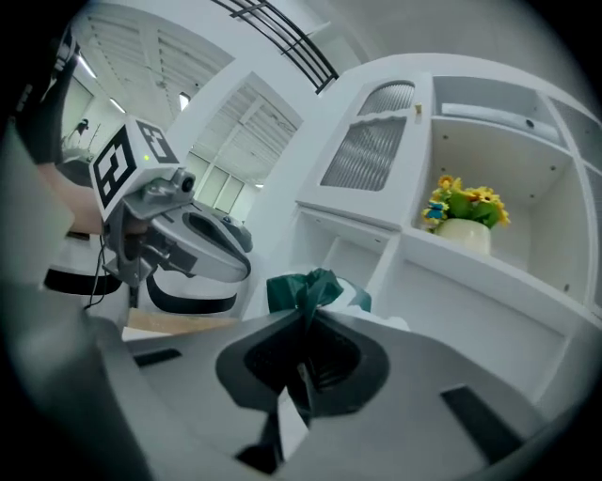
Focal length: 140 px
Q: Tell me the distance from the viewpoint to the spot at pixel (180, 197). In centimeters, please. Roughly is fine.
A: 13 cm
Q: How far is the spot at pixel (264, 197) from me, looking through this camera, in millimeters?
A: 1198 mm
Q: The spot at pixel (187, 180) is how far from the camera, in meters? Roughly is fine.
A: 0.13 m
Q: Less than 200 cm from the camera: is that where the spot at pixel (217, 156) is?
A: no
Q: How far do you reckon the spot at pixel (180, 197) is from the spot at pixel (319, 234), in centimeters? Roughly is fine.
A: 41 cm
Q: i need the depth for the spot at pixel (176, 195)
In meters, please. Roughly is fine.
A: 0.12 m
